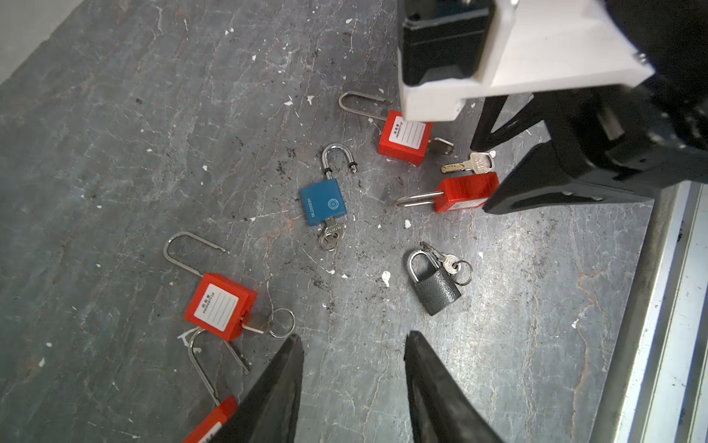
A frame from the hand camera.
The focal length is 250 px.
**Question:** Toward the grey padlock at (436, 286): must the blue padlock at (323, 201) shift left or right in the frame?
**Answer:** right

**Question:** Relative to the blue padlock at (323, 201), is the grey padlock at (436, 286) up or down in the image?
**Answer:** down

